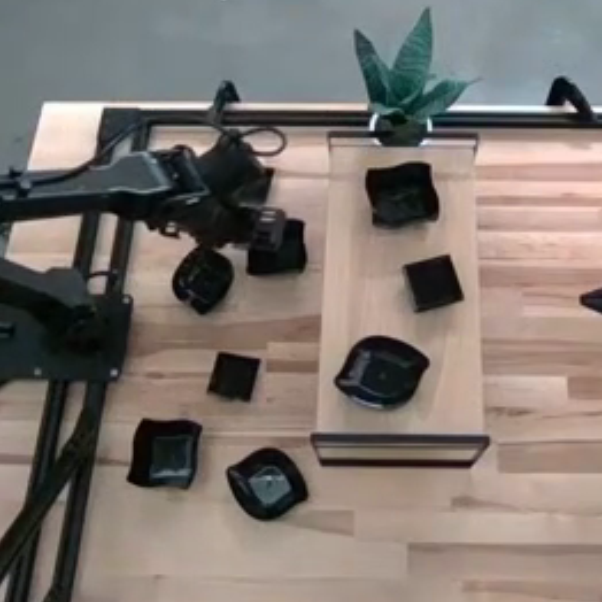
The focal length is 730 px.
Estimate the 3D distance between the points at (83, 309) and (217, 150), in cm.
26.4
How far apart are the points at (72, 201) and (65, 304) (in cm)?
19.2
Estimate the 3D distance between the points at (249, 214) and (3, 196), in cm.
34.5
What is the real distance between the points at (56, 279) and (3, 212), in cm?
22.2
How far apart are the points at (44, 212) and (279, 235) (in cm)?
30.3
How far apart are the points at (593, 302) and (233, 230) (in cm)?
47.7
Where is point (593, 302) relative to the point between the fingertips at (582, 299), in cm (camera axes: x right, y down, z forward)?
1.1, 0.2, -1.0
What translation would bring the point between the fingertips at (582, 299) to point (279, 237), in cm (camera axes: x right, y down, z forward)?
-38.1, -7.5, 8.0
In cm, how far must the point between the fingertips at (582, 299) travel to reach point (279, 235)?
39.7
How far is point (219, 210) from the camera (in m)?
0.94
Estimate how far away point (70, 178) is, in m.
0.76
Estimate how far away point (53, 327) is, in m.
0.90
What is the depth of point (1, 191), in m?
0.70
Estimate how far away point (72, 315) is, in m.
0.91
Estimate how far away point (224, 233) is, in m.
0.97
